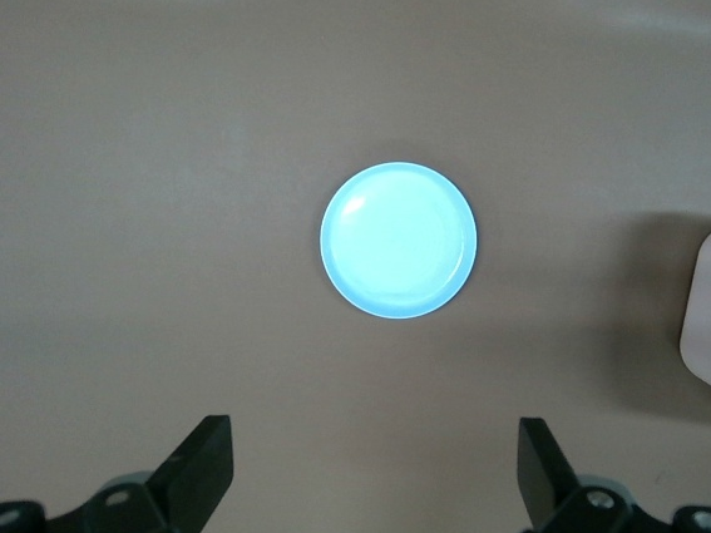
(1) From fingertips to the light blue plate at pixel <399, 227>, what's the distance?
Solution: about 438 mm
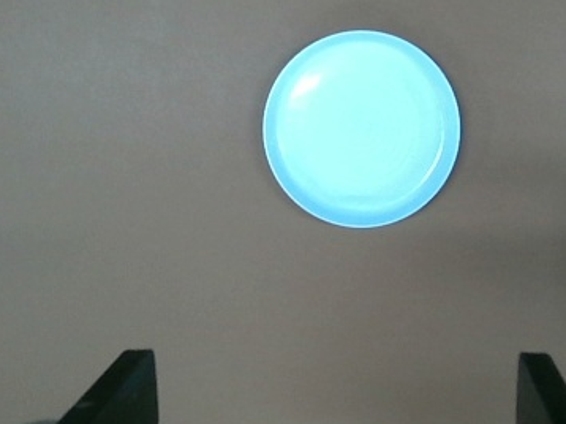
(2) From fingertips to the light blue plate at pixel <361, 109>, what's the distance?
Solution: about 439 mm
